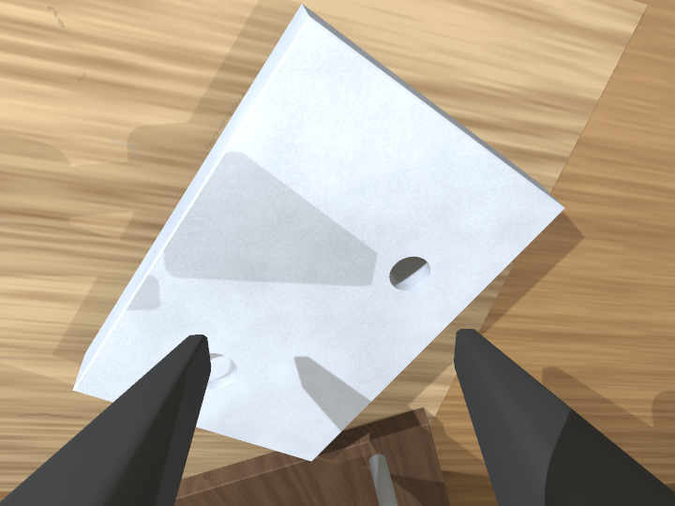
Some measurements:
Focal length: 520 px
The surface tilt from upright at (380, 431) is 1 deg.
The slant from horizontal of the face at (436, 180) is 0 deg.
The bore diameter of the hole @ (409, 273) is 0.014 m.
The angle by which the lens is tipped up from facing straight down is 35 deg.
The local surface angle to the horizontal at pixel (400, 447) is 0 deg.
